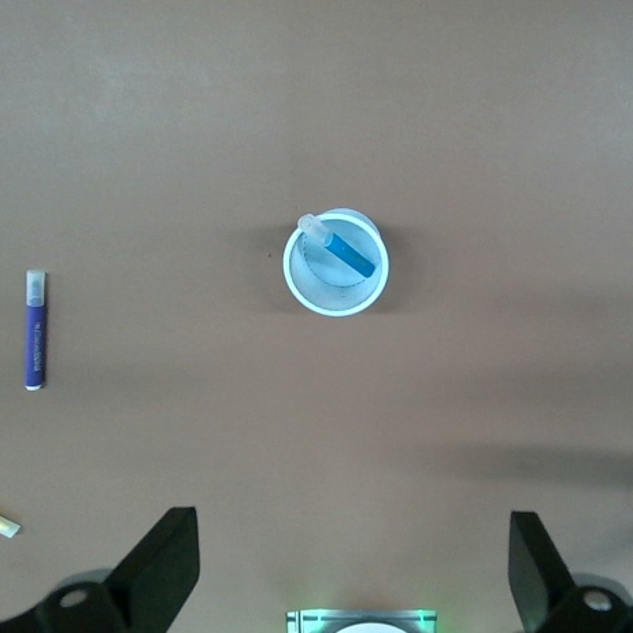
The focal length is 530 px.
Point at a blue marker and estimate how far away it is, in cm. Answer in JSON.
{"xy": [36, 280], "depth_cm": 54.1}
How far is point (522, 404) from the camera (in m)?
0.607
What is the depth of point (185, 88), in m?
0.499
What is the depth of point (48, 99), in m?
0.498
